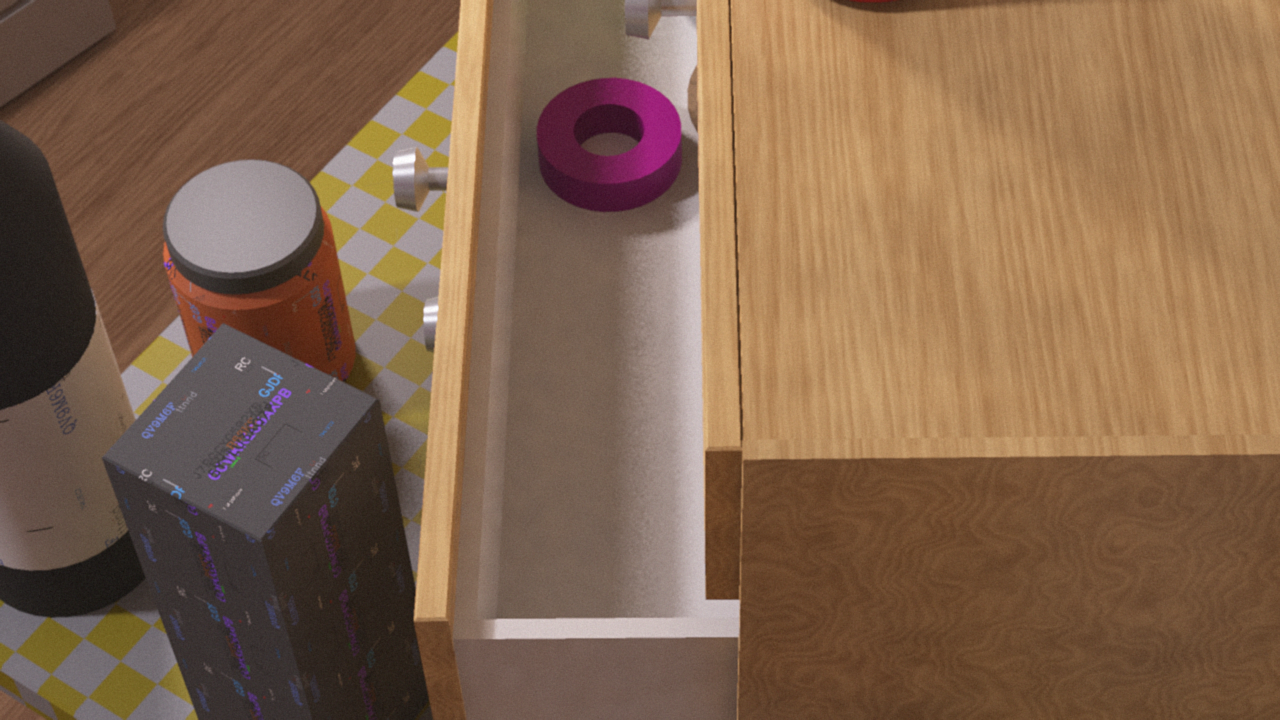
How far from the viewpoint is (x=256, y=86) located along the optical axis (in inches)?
86.56

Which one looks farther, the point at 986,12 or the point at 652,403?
the point at 652,403

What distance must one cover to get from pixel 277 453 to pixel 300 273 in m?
0.223

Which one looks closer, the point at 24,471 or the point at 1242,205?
the point at 1242,205

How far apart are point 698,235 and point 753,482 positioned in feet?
1.051

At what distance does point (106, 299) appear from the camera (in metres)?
2.039

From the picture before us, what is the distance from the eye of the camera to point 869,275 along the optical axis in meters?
0.730

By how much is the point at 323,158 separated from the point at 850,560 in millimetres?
1477

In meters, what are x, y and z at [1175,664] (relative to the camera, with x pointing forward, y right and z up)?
(0.782, 0.185, -0.105)

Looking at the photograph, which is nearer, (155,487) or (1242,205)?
(1242,205)

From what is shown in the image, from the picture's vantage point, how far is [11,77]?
216.2 cm

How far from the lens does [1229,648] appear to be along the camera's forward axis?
77.4 cm

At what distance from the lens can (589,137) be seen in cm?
103.9

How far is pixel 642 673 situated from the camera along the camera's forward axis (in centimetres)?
81.5

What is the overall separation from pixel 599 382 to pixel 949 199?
0.245m

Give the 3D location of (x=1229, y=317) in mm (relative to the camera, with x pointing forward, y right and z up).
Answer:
(716, 187, 13)

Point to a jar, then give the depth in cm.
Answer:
[259, 263], 100.0 cm

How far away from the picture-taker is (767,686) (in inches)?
31.33
